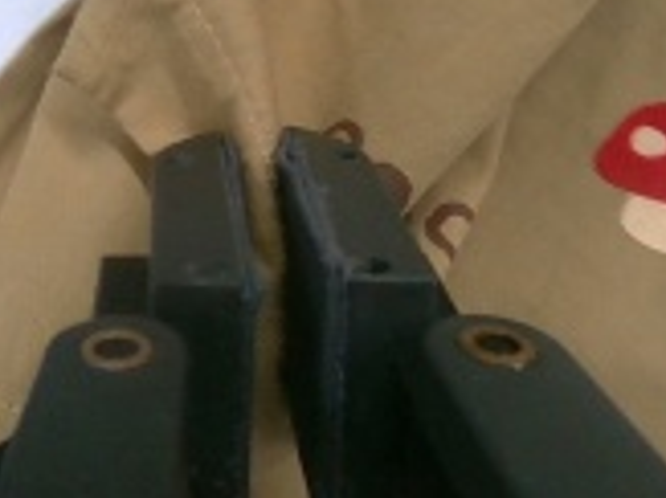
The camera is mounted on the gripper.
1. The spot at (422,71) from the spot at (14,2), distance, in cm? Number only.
9.0
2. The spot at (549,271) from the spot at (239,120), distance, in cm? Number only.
5.9
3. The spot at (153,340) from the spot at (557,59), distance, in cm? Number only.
11.4
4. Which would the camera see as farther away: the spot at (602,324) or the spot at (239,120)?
spot at (602,324)
